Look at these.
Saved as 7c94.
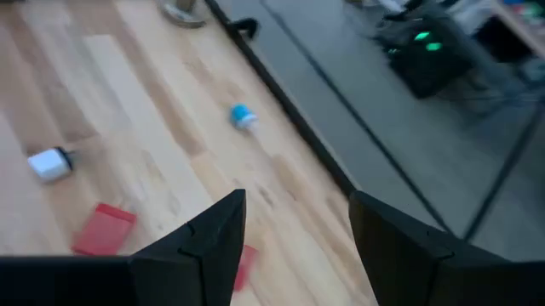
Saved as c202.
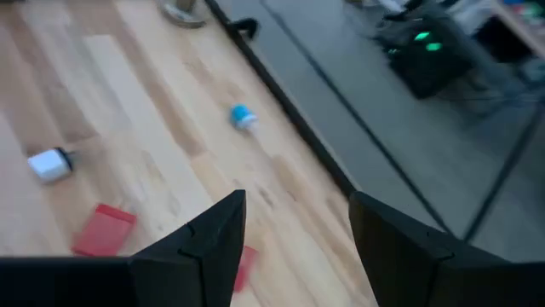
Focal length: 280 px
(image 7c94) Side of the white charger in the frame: left.
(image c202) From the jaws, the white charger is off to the left as seen in the photo.
